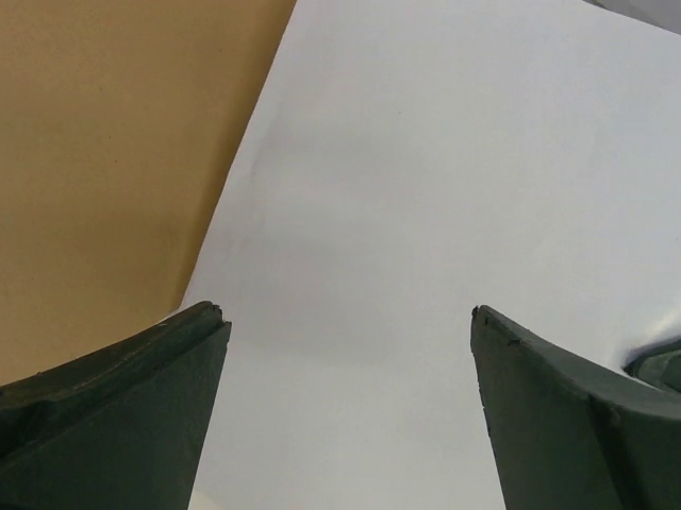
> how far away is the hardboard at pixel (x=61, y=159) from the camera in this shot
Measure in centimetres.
30.0 centimeters
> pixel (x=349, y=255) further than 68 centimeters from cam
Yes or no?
No
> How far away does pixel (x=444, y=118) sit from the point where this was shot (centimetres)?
27.7 centimeters
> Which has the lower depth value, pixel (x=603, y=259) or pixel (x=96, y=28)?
Pixel (x=603, y=259)
